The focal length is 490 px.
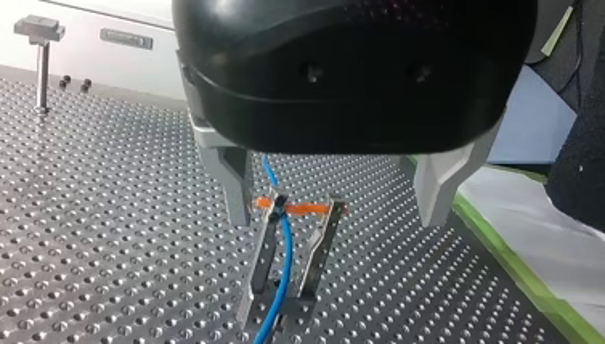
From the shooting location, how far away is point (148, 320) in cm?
33.6

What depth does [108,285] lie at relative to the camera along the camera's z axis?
14.10 inches

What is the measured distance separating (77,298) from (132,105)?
437 millimetres

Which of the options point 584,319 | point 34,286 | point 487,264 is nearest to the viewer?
point 34,286

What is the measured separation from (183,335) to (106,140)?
1.081 ft

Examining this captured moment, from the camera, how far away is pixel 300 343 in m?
0.355

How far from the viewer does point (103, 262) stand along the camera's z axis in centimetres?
37.9

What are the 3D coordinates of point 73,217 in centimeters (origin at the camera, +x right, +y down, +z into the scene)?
(-20.0, 4.0, 42.4)

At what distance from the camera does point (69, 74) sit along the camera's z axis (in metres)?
0.801

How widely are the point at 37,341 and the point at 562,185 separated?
2.844ft

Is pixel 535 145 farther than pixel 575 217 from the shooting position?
Yes

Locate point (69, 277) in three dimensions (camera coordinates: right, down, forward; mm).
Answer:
(-171, 77, 356)

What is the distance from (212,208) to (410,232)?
0.774ft

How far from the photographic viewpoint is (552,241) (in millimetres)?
676

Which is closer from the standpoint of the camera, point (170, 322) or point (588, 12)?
point (170, 322)

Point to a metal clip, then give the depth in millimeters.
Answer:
(316,254), 199 millimeters

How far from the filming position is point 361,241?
0.524 metres

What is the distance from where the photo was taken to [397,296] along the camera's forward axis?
0.445 m
